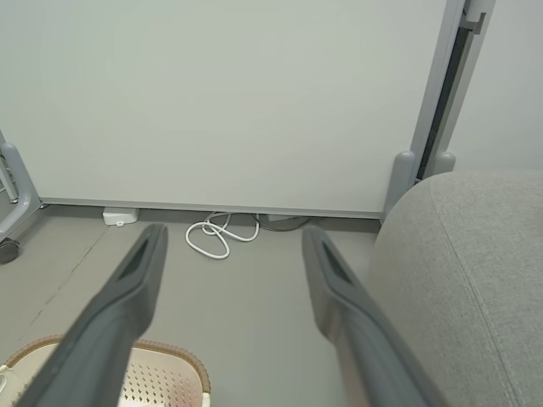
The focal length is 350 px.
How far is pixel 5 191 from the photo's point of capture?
1061mm

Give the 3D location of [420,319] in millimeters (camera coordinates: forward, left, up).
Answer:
(343, -145, -114)

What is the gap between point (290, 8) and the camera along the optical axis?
608 millimetres

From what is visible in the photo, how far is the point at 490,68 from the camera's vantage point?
64.1 cm

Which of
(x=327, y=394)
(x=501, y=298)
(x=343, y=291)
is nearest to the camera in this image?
(x=343, y=291)

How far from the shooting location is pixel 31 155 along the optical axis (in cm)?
80.9

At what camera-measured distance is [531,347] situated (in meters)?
0.249

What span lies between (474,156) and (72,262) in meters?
0.935

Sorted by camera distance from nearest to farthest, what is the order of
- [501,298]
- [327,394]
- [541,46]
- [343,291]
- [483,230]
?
1. [343,291]
2. [501,298]
3. [483,230]
4. [327,394]
5. [541,46]

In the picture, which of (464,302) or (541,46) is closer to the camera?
(464,302)

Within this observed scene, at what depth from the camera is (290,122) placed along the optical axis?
2.377 ft

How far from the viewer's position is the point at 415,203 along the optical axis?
17.82 inches

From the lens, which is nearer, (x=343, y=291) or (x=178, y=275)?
(x=343, y=291)

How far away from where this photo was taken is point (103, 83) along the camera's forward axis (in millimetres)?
698

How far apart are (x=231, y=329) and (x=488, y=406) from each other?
1.565ft

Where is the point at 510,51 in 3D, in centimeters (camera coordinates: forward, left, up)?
(62.4, -41.1, 26.3)

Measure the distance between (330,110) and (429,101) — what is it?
184mm

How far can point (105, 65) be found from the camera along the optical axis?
0.676 m

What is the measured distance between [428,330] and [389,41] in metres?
0.510

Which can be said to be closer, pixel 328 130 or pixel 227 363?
pixel 227 363

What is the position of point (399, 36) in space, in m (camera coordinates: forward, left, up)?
(0.624, -0.221, 0.292)

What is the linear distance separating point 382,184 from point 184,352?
0.564 metres

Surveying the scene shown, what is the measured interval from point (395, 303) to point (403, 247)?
67mm
